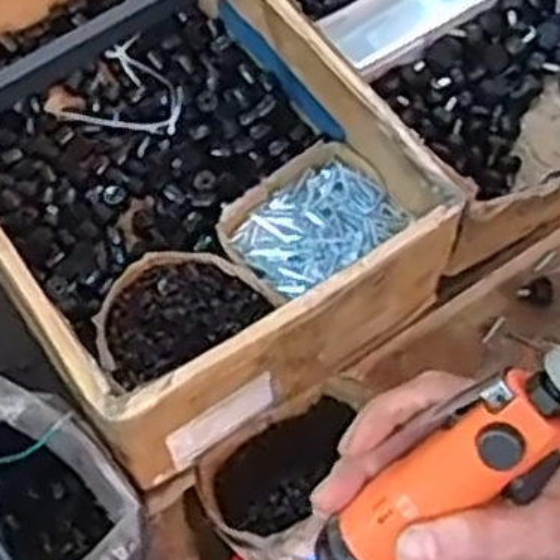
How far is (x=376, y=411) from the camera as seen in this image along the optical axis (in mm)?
479

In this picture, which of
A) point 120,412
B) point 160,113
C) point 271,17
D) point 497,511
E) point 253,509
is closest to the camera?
point 497,511

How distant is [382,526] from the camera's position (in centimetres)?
48.4

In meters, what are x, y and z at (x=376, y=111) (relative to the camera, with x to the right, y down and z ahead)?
(0.083, -0.145, 0.892)

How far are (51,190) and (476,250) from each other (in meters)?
0.424

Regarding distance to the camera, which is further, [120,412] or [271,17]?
[271,17]

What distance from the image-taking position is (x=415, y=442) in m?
0.473

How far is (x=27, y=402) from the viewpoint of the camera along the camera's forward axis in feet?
2.670

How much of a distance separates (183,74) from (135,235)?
18.3 centimetres

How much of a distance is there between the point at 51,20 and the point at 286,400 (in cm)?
51.3

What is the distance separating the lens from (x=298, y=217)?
974 mm

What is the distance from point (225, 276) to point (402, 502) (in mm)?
486

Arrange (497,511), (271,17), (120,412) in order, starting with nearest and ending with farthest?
(497,511) < (120,412) < (271,17)

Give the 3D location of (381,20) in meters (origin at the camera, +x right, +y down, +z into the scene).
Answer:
(0.105, -0.270, 1.078)

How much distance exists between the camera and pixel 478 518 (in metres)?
0.456

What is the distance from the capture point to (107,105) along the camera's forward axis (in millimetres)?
1093

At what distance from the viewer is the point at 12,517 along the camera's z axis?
2.857ft

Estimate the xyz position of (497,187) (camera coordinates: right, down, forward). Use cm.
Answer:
(21.9, -9.3, 104.9)

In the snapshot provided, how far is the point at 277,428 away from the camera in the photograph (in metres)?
0.952

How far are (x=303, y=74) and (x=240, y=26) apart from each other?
0.444 ft

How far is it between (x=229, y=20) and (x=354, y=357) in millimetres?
398

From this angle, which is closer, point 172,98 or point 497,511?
point 497,511

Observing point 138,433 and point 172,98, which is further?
point 172,98
